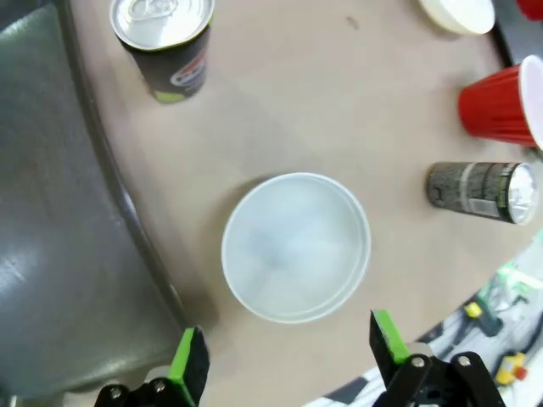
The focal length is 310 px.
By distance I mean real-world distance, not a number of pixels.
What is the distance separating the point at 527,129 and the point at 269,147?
237 mm

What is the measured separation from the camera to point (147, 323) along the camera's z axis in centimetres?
23.9

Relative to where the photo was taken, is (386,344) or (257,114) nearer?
(386,344)

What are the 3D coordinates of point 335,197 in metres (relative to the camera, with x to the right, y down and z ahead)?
(0.056, -0.009, 0.265)

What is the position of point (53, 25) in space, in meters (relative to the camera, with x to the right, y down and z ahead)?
(-0.188, -0.157, 0.182)

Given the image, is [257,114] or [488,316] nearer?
[257,114]

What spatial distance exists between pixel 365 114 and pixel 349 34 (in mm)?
80

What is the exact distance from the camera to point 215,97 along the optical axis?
23.2 cm

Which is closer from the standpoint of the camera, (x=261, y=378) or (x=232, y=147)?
(x=232, y=147)

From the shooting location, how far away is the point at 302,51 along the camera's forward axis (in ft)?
0.80

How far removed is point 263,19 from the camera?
23.2cm

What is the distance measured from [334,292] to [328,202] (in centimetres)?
8.8

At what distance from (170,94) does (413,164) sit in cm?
23.5

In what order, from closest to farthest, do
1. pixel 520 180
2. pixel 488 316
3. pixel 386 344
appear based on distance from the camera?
pixel 386 344 → pixel 520 180 → pixel 488 316

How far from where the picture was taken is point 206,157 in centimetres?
23.7

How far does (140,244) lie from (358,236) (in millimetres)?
191

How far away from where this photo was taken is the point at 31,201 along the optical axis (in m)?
0.20

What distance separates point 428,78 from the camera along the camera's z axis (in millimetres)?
280

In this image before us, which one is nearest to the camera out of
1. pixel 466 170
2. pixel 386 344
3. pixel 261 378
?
pixel 386 344

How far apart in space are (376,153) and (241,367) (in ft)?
0.80

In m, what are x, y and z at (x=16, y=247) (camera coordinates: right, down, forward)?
(-0.223, 0.034, 0.201)

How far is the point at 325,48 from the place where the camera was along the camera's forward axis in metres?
0.25

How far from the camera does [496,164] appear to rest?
0.677ft
